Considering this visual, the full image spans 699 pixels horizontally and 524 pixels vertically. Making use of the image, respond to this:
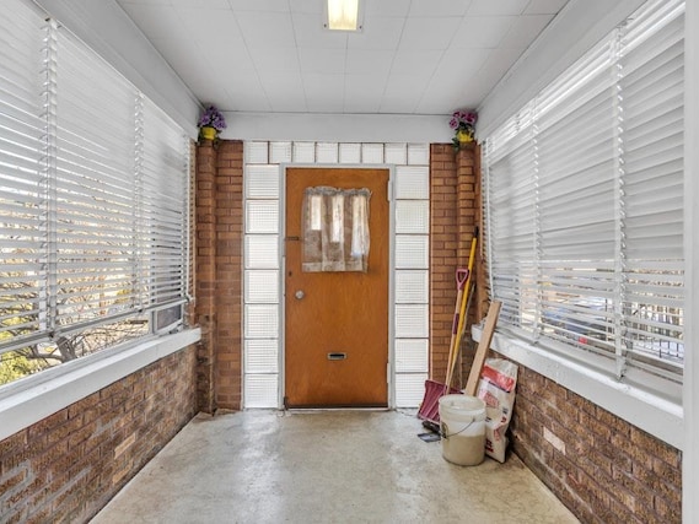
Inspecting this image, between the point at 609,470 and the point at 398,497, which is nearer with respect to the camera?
the point at 609,470

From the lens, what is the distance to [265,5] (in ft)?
7.49

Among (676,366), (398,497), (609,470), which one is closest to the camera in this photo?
(676,366)

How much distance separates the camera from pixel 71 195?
2084 millimetres

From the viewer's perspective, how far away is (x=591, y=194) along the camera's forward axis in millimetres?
2126

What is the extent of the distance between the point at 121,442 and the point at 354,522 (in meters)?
1.36

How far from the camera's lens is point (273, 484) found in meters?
2.62

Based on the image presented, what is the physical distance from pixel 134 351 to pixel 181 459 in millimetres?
821

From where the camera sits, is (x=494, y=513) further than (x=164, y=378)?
No

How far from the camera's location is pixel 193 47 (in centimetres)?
273

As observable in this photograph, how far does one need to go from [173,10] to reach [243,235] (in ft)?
6.10

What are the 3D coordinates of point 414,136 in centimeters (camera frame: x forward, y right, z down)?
(386, 56, -108)

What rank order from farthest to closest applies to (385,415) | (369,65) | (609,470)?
(385,415) > (369,65) > (609,470)

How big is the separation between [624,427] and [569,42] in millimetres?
1879

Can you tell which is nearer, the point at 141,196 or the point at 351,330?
the point at 141,196

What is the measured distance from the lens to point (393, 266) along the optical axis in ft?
12.8

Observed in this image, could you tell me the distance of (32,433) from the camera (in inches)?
71.2

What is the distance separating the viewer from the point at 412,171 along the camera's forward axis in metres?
3.92

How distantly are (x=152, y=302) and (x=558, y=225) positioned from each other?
255cm

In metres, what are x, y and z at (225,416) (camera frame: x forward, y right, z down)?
(3.69, -1.03, 1.28)

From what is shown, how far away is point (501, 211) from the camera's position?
327 centimetres

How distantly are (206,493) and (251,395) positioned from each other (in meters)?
1.39

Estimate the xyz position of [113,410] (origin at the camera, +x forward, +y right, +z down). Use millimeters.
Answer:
(2412, -1273, 803)
